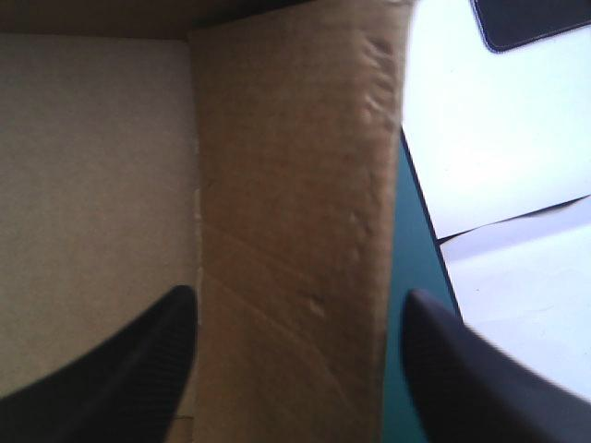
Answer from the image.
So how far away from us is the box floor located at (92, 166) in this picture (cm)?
23.2 cm
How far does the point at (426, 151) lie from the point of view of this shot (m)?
0.259 m
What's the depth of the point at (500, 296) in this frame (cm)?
26.2 cm
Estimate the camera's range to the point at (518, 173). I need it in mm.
259 mm
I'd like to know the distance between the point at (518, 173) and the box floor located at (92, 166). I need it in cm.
23.0 cm
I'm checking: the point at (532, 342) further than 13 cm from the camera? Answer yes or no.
Yes
